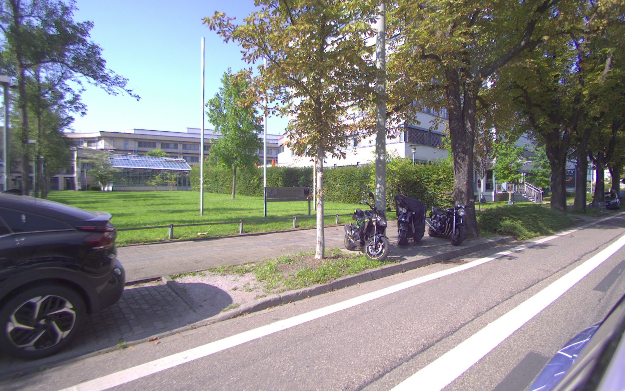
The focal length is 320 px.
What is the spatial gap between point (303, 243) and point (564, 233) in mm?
9891

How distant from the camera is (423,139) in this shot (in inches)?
1225

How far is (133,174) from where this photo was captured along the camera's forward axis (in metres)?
54.0

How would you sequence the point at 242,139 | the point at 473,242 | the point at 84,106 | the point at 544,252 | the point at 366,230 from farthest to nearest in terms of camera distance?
1. the point at 242,139
2. the point at 84,106
3. the point at 473,242
4. the point at 544,252
5. the point at 366,230

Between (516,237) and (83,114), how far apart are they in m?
18.3

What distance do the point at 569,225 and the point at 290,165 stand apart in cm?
2345

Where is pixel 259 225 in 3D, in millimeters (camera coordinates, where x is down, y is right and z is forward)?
(1115, -1659, 10970)

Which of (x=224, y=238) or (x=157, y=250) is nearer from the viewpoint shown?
(x=157, y=250)

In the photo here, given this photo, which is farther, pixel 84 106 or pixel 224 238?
pixel 84 106

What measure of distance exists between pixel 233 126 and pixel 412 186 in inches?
557

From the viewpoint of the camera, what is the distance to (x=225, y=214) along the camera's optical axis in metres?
14.9

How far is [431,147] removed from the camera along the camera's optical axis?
32054 millimetres

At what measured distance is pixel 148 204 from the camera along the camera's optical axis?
21590 mm

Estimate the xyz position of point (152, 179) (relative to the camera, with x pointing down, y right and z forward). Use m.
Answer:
(-1.63, -21.60, 44.76)

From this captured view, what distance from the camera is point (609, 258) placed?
707 cm

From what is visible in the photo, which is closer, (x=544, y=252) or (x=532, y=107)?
(x=544, y=252)

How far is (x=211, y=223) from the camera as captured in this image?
1138 cm

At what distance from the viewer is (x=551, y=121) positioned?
670 inches

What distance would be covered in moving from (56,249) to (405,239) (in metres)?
7.70

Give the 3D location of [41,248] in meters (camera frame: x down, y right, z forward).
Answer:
(0.52, -2.52, 3.06)

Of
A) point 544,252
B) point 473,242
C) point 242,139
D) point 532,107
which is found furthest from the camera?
point 242,139

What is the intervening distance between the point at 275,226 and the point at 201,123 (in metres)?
6.92

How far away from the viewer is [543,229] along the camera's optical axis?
12.0 metres
